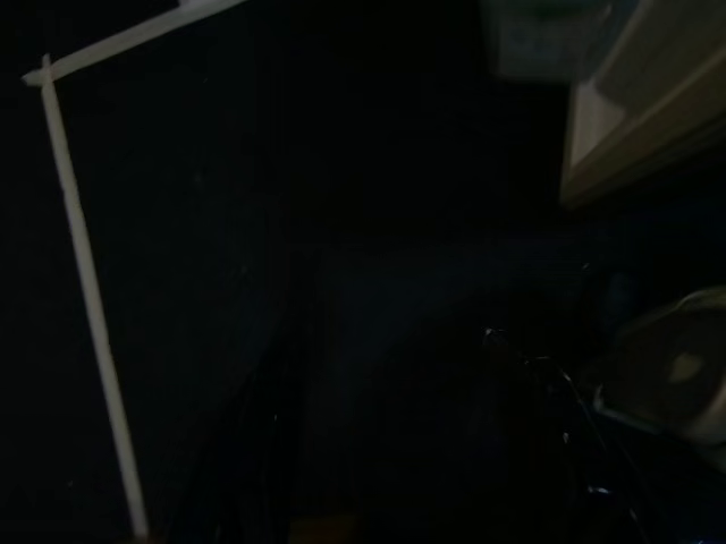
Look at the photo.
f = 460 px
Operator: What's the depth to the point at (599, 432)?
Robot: Roughly 2.9 in.
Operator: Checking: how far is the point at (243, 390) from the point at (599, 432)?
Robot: Roughly 2.4 in.
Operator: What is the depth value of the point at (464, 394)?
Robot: Roughly 6.2 in.
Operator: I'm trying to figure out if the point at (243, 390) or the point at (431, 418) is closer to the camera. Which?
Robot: The point at (243, 390).
